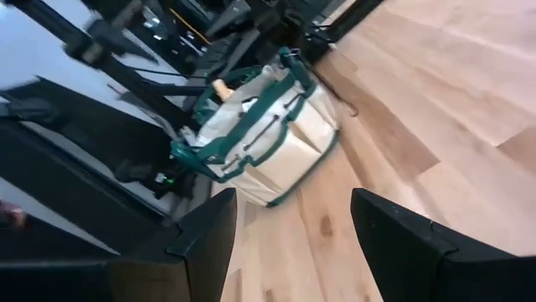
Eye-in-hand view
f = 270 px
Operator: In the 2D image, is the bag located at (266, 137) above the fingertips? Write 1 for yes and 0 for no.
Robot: 1
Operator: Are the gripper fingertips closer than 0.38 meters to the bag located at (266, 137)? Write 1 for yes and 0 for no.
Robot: 1
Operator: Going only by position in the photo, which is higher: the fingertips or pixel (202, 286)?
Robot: the fingertips
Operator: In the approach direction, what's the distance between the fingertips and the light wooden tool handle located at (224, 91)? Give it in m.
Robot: 0.362
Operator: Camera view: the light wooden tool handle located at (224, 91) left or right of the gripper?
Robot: left
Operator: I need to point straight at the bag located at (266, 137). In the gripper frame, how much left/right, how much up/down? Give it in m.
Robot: 0.020 left, 0.055 down
